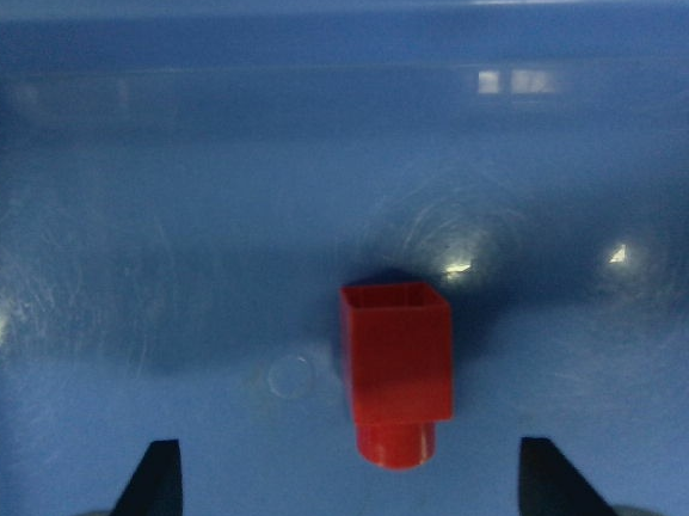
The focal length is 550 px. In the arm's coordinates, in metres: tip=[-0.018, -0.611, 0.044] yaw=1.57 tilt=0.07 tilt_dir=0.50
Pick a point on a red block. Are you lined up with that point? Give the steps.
Red block: at (395, 325)
Spot straight below the gripper: (347, 418)
Offset right in the image ≈ 0.014 m
Offset up in the image ≈ 0.032 m
Image right, in the arm's axes = (cos(yaw), sin(yaw)) = (cos(1.57), sin(1.57)) = (0.001, 1.000)
Image up, in the arm's axes = (-sin(yaw), cos(yaw)) = (-1.000, 0.001)
Move = offset right · image right + offset up · image up = 0.014 · (0.001, 1.000) + 0.032 · (-1.000, 0.001) = (-0.032, 0.014) m
New position = tip + move = (-0.018, -0.611) + (-0.032, 0.014) = (-0.050, -0.597) m
Length of the move = √((-0.032)² + 0.014²) = 0.035 m
Lined up (within 0.02 m)? 0.035 ≥ 0.02, so no
